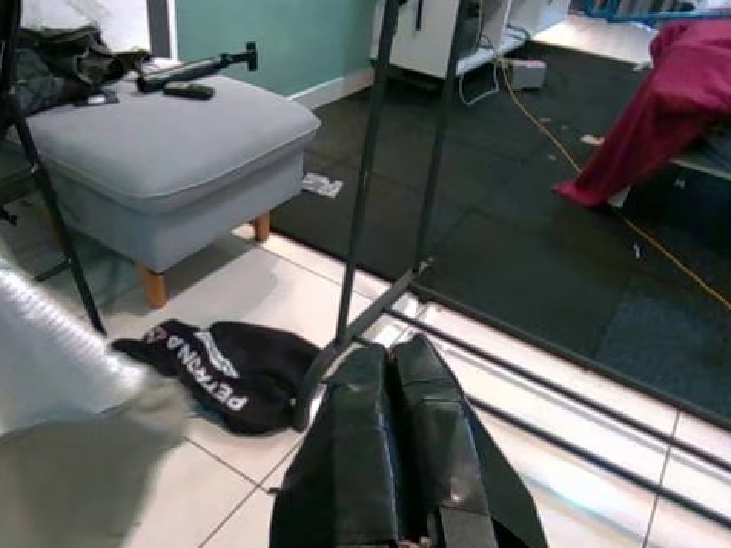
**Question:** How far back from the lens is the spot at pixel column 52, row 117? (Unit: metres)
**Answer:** 1.14 meters.

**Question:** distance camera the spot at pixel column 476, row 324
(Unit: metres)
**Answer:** 1.34 meters.

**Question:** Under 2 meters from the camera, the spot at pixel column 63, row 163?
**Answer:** Yep.

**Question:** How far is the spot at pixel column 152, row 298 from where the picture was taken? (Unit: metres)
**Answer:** 1.24 meters.

